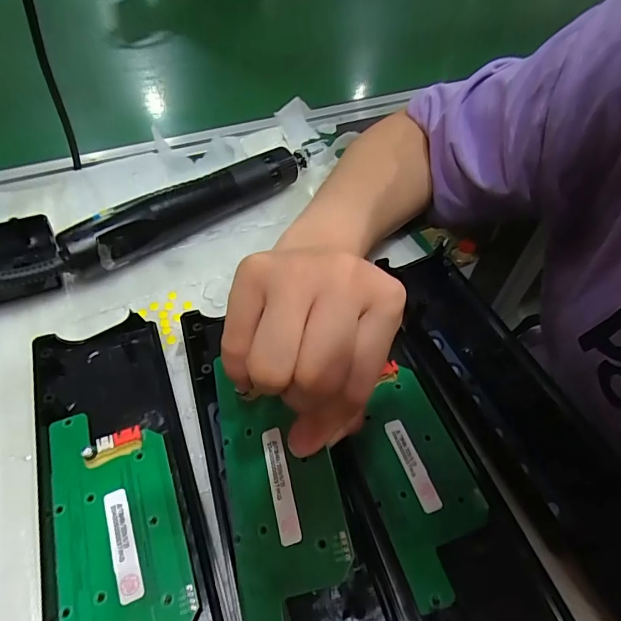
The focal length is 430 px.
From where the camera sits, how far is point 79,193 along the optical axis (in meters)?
0.36

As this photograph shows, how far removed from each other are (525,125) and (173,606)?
317 mm

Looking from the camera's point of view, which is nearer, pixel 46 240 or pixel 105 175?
pixel 46 240

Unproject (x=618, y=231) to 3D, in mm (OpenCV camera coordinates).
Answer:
(172, -44, 241)

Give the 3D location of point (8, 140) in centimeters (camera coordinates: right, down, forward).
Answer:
(-73.9, -41.6, 105.6)

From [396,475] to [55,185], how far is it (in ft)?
1.20

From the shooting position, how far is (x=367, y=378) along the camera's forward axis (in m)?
0.17

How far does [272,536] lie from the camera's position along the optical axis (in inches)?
7.20

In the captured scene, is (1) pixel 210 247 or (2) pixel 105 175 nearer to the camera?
(1) pixel 210 247

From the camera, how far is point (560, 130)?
245 millimetres

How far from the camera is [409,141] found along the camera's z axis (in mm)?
326

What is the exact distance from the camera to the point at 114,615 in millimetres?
182

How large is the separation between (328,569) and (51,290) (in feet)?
0.83

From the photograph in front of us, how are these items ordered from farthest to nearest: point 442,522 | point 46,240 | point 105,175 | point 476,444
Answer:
point 105,175
point 46,240
point 476,444
point 442,522

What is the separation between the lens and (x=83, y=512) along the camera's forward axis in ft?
0.68

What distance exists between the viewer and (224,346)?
7.22 inches

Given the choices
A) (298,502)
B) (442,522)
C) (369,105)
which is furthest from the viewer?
(369,105)

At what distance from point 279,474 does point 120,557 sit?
82 millimetres

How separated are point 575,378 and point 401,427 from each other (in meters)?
0.13

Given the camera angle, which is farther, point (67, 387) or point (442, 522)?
point (67, 387)

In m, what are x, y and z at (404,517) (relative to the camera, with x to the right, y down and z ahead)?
(0.046, 0.102, 0.212)

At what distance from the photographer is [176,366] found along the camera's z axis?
0.888 feet

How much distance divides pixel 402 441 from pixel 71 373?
7.77 inches
